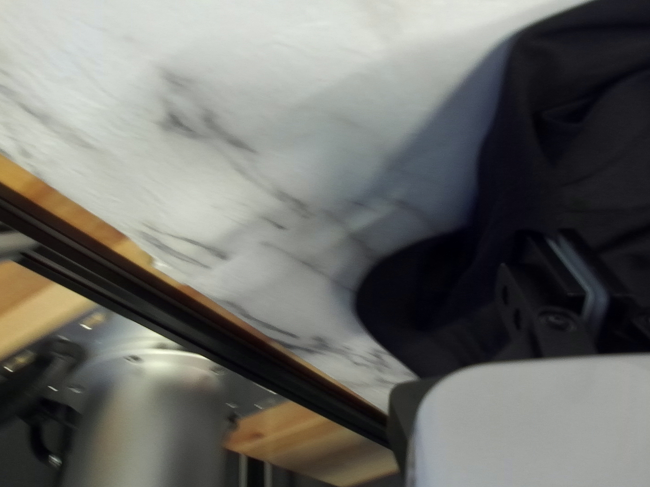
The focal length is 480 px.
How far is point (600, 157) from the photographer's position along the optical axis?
8.61 inches

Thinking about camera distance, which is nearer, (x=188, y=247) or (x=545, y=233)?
(x=545, y=233)

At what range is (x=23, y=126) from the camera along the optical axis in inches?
7.65

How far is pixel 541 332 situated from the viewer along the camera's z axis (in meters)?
0.105

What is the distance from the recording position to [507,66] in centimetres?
18.5

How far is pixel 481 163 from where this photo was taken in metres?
0.214

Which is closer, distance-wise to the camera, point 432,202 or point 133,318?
point 432,202

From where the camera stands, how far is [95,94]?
18.6cm

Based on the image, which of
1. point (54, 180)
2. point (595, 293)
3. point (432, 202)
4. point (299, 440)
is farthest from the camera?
point (299, 440)

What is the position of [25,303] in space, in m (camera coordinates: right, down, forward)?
(-0.173, 0.035, 0.286)

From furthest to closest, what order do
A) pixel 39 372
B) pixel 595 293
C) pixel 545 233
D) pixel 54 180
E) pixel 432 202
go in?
pixel 39 372 > pixel 432 202 > pixel 54 180 > pixel 545 233 > pixel 595 293

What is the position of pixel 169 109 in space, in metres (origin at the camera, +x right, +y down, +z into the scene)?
(-0.061, -0.053, 0.193)

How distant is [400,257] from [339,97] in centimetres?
10.6

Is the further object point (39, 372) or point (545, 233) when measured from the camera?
point (39, 372)

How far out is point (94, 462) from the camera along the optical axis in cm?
27.6

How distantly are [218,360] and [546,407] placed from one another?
27.7cm

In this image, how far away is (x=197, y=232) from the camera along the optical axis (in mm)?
246

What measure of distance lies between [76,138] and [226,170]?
6.0cm

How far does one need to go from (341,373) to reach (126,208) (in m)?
0.215

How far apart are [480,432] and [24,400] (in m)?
0.321

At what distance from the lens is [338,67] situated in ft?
0.604

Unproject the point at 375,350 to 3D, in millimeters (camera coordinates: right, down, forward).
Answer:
(38, 80, 351)
